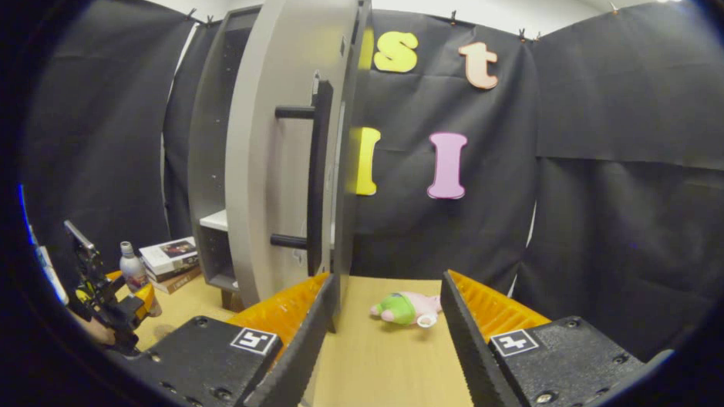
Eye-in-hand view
distance from camera to the surface at (400, 79) (cm) ... 75.1
the surface at (519, 244) range from camera (cm) ... 77.7
the surface at (500, 92) z distance from camera (cm) ... 69.5
nearer item, the surface at (361, 198) vs the surface at (456, 310) ... surface at (456, 310)
the surface at (377, 267) distance from viewpoint (cm) ... 87.1
